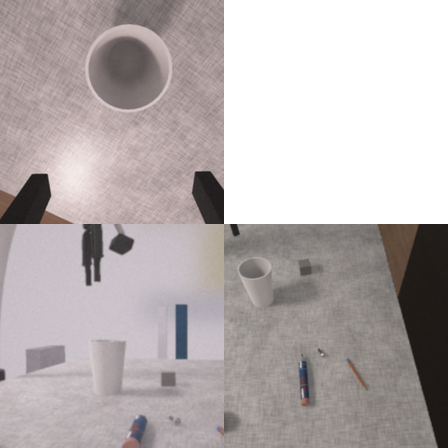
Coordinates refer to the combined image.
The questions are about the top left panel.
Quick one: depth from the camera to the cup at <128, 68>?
Looks like 0.29 metres.
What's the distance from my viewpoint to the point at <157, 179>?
Estimated at 0.36 metres.
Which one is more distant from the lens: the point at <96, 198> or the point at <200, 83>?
The point at <96, 198>, it's more distant.
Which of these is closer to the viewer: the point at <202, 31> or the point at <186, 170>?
The point at <202, 31> is closest.
